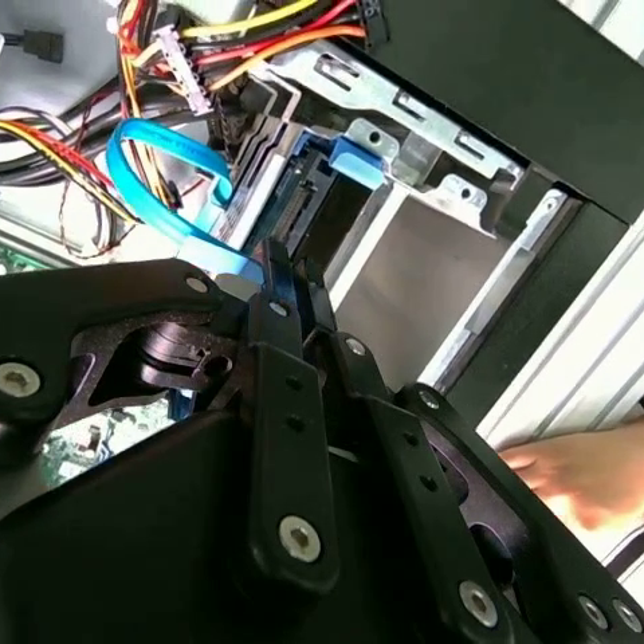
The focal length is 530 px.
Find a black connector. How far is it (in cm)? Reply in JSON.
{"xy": [46, 46], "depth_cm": 27.2}
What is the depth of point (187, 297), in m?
0.11
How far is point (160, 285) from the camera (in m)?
0.11
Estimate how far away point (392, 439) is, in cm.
9.1
